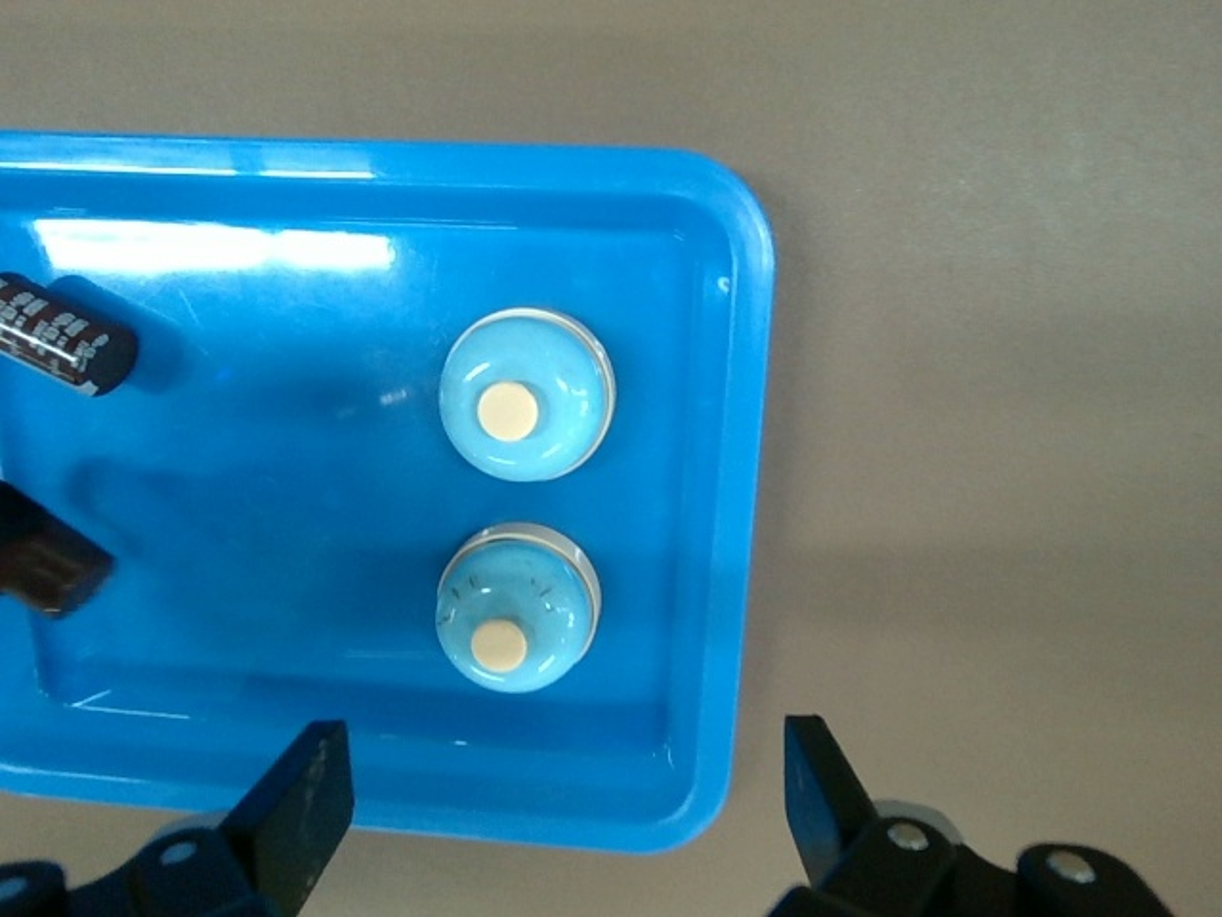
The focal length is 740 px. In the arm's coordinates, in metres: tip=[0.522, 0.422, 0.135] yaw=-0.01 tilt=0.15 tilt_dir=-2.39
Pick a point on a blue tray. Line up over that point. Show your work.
Blue tray: at (277, 491)
Spot straight below the gripper: (622, 537)
Offset right in the picture ≈ -0.140 m
Offset up in the picture ≈ 0.019 m
Picture right, in the arm's axes = (cos(yaw), sin(yaw)) = (cos(-0.01), sin(-0.01)) = (1.000, -0.010)
Picture up, in the arm's axes = (-sin(yaw), cos(yaw)) = (0.010, 1.000)
Move = offset right · picture right + offset up · picture up = -0.140 · (1.000, -0.010) + 0.019 · (0.010, 1.000) = (-0.140, 0.020) m
Goal = tip + move = (0.522, 0.422) + (-0.140, 0.020) = (0.382, 0.442) m
Distance to move = √((-0.140)² + 0.020²) = 0.141 m
Lined up already (within 0.02 m)? 0.141 ≥ 0.02, so no
